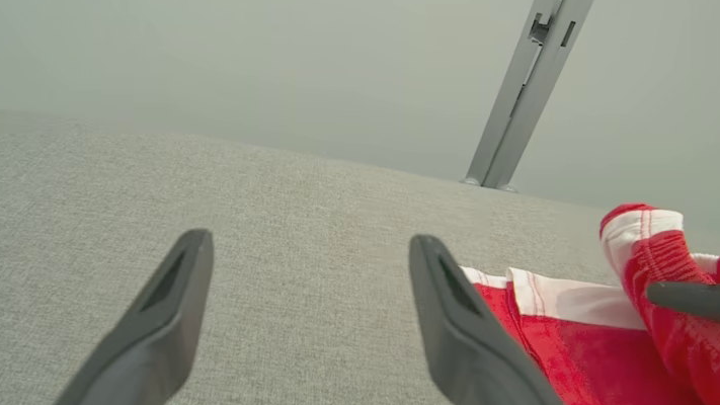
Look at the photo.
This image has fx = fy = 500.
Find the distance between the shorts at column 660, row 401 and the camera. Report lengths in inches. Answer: The shorts at column 660, row 401 sits about 10.2 in away.
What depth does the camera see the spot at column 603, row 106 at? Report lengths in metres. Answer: 0.755 m from the camera.
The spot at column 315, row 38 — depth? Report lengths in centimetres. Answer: 68.2 cm.
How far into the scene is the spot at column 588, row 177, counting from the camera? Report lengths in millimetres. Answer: The depth is 811 mm.
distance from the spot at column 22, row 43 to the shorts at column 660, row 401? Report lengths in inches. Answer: Best guess: 32.1 in.
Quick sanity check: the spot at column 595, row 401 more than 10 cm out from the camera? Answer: Yes.
